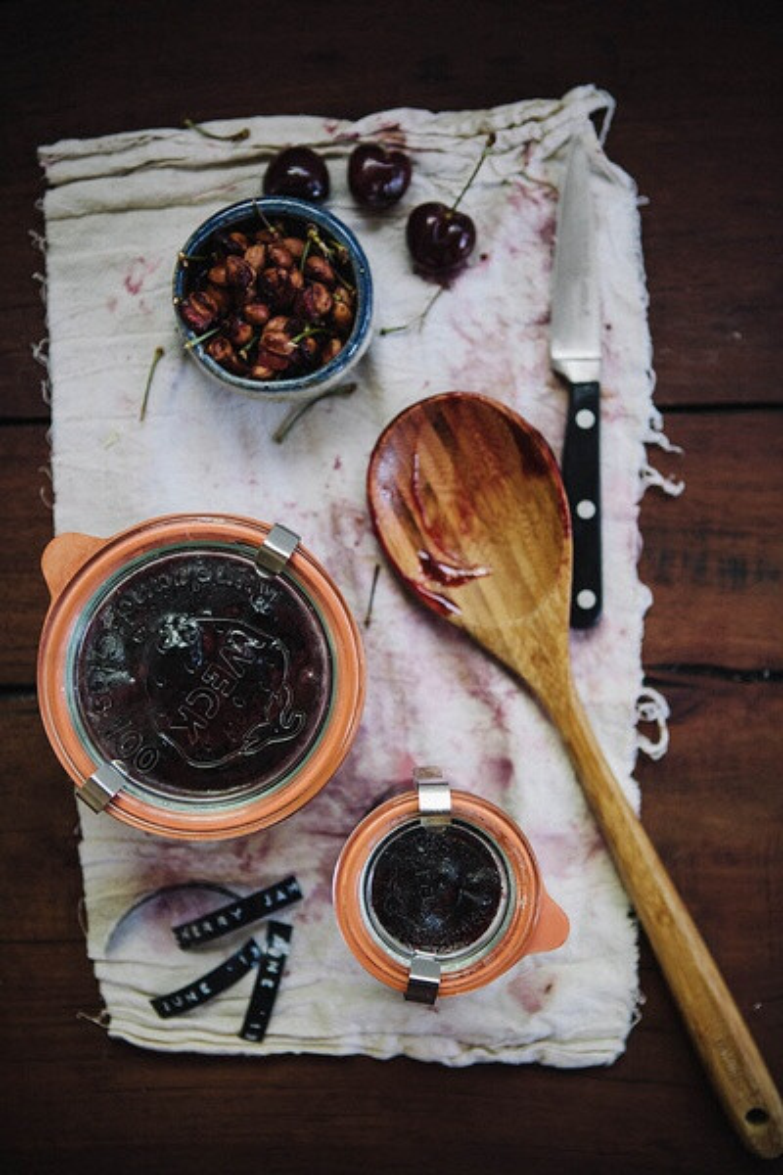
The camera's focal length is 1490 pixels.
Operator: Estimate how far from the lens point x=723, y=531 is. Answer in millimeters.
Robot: Approximately 546 millimeters.
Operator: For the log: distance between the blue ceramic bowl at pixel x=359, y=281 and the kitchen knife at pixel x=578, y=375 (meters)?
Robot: 0.087 meters or so.
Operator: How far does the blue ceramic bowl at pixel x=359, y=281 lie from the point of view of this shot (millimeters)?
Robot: Around 511 millimeters.
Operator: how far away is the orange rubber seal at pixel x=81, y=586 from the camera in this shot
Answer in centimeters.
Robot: Somewhere near 49.4 centimeters.
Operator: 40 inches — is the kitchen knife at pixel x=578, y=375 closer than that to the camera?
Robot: Yes
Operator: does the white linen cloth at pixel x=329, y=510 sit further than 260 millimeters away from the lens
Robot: Yes
